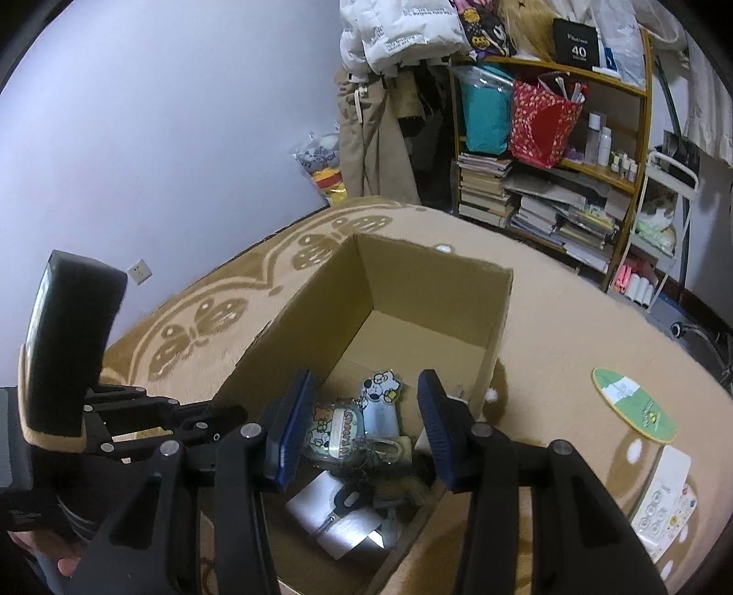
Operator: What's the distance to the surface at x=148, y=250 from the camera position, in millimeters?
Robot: Approximately 894 millimeters
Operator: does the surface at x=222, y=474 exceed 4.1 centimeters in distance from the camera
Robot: Yes
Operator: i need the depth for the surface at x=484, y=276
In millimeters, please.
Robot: Approximately 203 millimeters
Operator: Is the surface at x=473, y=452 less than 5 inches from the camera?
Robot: Yes
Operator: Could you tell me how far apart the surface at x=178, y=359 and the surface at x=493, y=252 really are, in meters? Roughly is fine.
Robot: Approximately 0.48 meters
